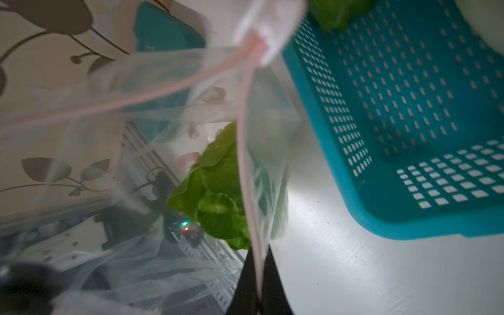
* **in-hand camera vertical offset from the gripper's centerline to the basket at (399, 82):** 7 centimeters up.
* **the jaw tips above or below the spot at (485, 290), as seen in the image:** Above.
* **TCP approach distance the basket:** 17 centimeters.
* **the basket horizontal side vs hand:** Right.
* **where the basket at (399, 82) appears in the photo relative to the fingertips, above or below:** Above.
